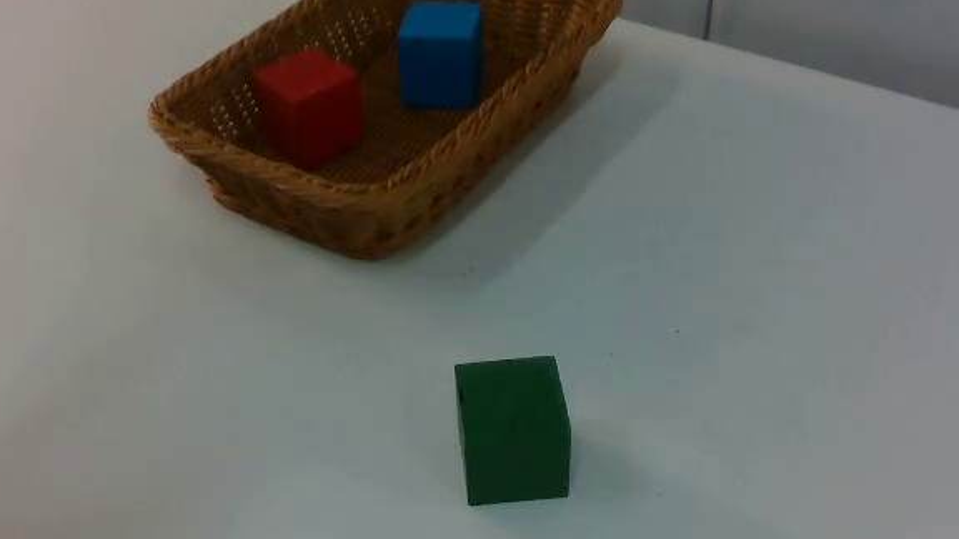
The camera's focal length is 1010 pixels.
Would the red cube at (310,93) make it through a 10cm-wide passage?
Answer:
Yes.
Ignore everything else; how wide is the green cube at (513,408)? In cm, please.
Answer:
4.9cm.
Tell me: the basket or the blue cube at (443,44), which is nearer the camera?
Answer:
The basket.
